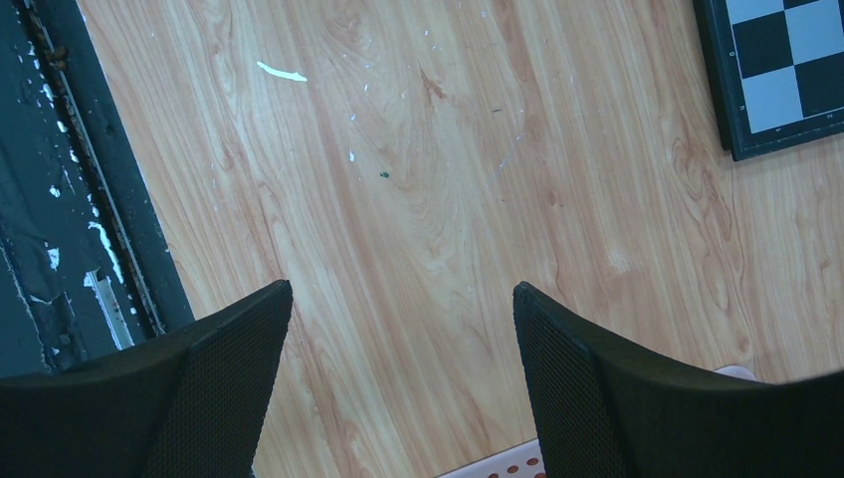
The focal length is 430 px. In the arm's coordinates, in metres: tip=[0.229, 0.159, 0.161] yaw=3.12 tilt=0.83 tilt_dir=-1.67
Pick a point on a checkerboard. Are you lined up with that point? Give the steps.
Checkerboard: at (771, 39)
Where the gripper would land if lowered straight down: (392, 255)
Offset right in the image ≈ 0.245 m
Offset up in the image ≈ 0.142 m
Image right, in the arm's axes = (cos(yaw), sin(yaw)) = (cos(3.12), sin(3.12)) = (-1.000, 0.022)
Image up, in the arm's axes = (-sin(yaw), cos(yaw)) = (-0.022, -1.000)
Move = offset right * image right + offset up * image up = 0.245 * (-1.000, 0.022) + 0.142 * (-0.022, -1.000) = (-0.248, -0.137) m
Target = tip + move = (0.229, 0.159) + (-0.248, -0.137) = (-0.019, 0.022) m
Distance to move = sqrt((-0.248)^2 + (-0.137)^2) = 0.283 m
Lined up (within 0.02 m)? 0.283 >= 0.02, so no
